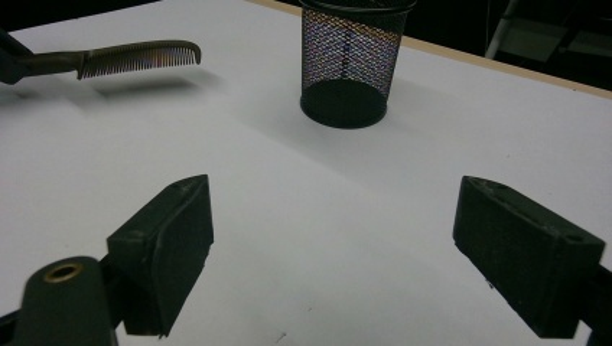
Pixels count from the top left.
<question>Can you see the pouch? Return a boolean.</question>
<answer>false</answer>
